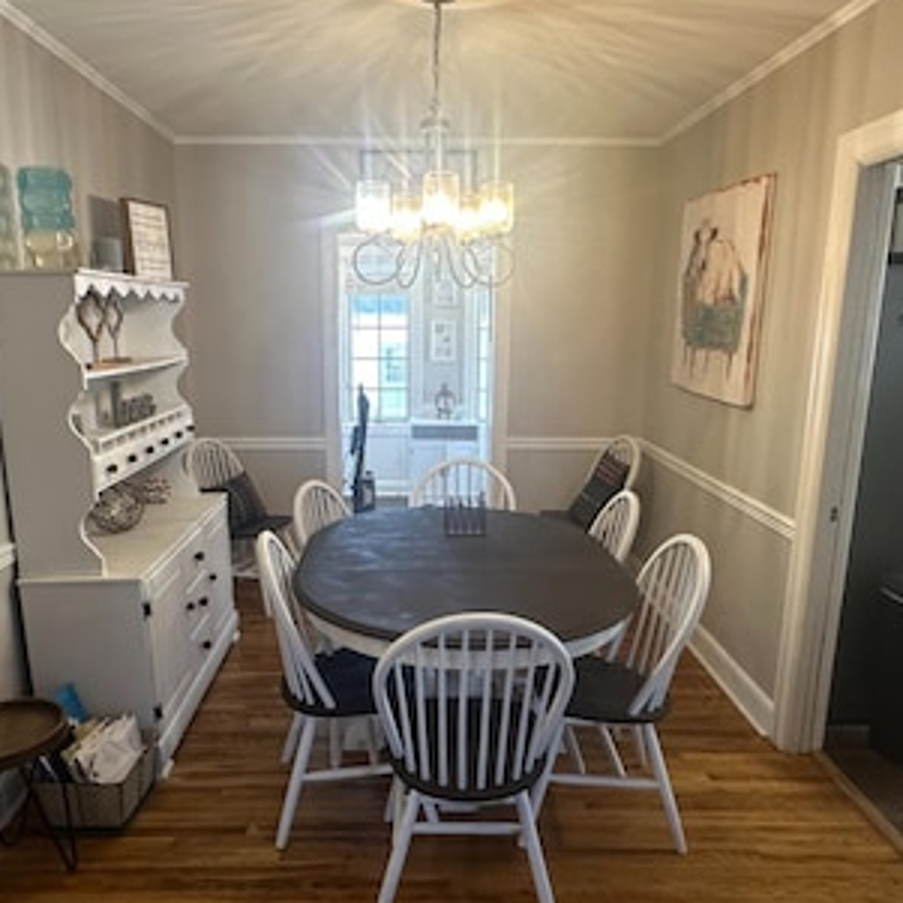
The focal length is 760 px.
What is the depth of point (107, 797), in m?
2.31
